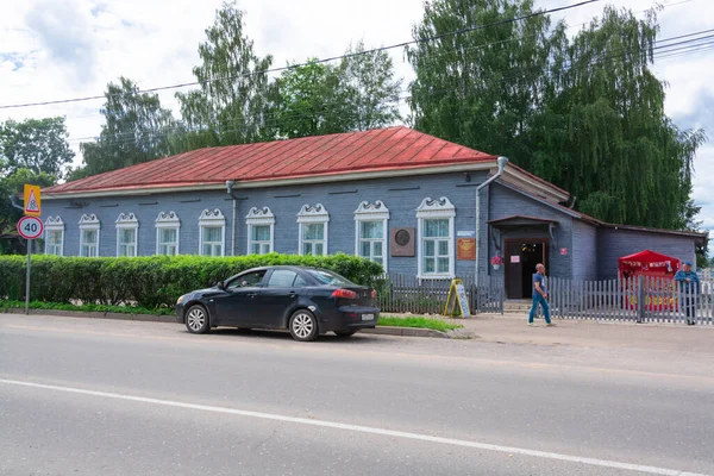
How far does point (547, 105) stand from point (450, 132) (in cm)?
548

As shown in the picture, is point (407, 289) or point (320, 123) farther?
point (320, 123)

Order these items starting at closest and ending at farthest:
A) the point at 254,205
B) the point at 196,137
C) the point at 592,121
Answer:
1. the point at 254,205
2. the point at 592,121
3. the point at 196,137

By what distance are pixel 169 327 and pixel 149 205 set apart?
532 inches

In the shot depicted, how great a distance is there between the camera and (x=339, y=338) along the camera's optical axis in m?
12.9

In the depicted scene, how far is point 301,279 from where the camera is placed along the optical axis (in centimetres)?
1262

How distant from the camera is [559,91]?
3306 cm

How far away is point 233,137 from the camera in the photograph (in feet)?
144

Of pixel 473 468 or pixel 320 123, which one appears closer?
pixel 473 468

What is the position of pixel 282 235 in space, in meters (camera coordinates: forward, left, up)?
(24.48, 2.91, 0.12)

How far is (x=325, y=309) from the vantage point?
39.7 ft

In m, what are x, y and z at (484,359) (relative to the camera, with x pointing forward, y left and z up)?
(10.02, -2.05, -1.95)

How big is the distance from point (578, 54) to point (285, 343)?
26361 millimetres

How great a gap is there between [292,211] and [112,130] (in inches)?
1449

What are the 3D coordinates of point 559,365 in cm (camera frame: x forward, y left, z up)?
(953, -309, -195)

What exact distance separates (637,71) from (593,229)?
12500mm

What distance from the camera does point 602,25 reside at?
31250 mm

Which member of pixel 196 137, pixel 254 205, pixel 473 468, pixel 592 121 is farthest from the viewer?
pixel 196 137

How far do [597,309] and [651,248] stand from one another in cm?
722

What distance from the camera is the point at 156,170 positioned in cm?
2914

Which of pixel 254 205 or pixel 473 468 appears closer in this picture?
pixel 473 468

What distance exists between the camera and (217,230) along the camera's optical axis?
1029 inches

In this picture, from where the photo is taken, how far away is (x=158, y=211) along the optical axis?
89.3ft
